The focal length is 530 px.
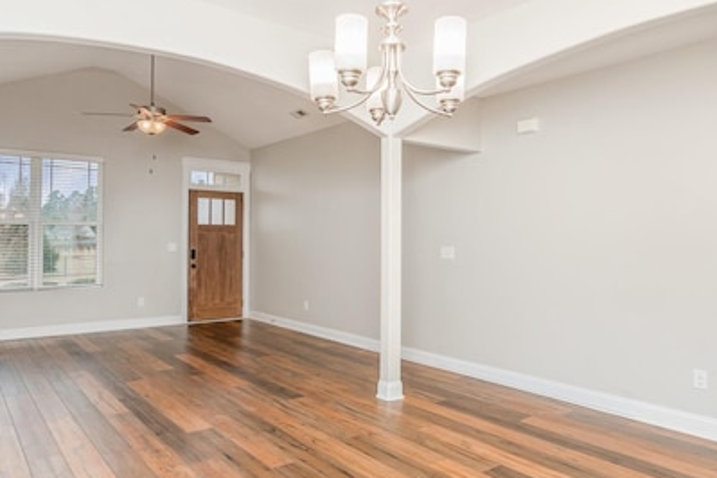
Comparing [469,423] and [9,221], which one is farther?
[9,221]

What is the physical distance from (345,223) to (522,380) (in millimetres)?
3172

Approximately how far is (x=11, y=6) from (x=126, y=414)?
284cm

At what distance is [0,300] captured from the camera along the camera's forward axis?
6.84 m

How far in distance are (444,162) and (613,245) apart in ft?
6.57

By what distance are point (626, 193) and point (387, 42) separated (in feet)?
8.86

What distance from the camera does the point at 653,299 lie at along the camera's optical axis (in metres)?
4.02

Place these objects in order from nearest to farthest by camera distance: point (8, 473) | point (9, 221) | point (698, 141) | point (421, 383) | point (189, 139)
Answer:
point (8, 473) → point (698, 141) → point (421, 383) → point (9, 221) → point (189, 139)

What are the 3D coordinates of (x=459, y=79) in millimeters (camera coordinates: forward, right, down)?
(2486, 468, -734)

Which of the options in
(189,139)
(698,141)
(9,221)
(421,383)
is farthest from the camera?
(189,139)

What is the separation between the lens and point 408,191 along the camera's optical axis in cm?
609

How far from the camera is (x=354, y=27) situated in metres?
2.39

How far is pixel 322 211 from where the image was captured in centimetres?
745

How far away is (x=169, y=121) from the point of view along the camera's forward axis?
5956 mm

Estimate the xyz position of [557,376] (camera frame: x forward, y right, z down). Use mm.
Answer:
(4592, 1759, 1219)

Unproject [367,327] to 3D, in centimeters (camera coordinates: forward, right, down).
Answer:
(661, 11, 113)

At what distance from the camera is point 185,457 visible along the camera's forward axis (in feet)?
10.7

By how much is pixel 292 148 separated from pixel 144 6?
472 centimetres

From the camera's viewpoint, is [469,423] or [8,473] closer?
[8,473]

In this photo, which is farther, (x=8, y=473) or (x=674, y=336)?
(x=674, y=336)

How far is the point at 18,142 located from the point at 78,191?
2.99 feet

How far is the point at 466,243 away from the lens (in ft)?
17.8

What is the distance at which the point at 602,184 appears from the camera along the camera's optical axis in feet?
14.3
